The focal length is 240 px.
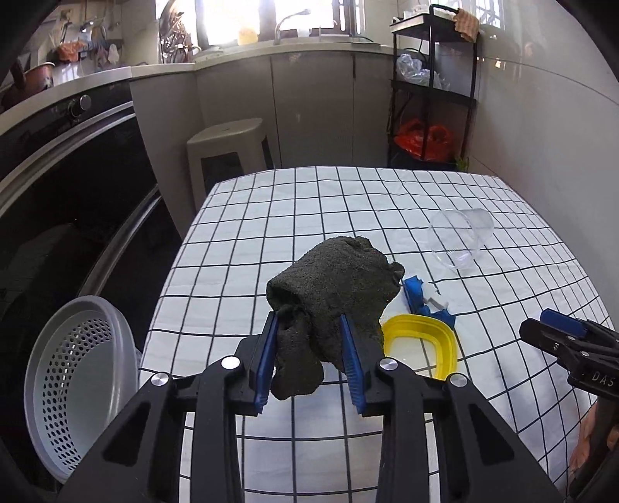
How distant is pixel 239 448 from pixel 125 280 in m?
0.553

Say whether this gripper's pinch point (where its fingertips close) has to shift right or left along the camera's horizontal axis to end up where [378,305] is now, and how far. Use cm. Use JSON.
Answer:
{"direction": "right", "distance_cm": 4.1}

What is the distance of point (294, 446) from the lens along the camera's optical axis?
135mm

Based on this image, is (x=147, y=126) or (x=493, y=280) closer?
(x=493, y=280)

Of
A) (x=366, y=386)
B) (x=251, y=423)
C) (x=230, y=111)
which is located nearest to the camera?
(x=366, y=386)

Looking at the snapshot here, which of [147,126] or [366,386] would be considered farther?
[147,126]

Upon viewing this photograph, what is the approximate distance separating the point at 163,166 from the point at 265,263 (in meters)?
0.651

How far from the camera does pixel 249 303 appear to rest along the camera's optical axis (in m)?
0.234

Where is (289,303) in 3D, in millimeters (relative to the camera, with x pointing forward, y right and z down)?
(118, -10, 23)

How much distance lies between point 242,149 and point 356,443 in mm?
827

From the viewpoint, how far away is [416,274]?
248mm

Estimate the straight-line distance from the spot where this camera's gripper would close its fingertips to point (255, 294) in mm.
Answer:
124

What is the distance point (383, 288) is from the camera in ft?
0.467

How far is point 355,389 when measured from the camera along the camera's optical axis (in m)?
0.072

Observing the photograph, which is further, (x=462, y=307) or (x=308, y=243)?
(x=308, y=243)

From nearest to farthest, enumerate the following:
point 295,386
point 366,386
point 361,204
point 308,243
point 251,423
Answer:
point 366,386, point 295,386, point 251,423, point 308,243, point 361,204

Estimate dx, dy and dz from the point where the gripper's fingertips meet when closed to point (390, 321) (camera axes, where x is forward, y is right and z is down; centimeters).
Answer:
(6.1, 6.9, 1.9)

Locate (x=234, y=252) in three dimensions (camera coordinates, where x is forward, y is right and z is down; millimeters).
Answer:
(291, -96, -9)

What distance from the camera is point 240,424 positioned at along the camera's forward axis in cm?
14.7

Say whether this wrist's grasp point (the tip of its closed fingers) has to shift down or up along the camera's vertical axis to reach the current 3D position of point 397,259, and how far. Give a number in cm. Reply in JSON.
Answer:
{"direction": "up", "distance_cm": 3.5}

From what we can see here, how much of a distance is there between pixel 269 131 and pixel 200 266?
0.926 metres

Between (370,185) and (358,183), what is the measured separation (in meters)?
0.022

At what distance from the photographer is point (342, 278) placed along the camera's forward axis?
0.423ft

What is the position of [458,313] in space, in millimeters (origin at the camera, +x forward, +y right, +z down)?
(206, 153, 56)

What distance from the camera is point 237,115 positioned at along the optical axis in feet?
2.985

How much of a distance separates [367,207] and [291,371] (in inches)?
11.18

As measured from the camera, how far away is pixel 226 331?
21.1 centimetres
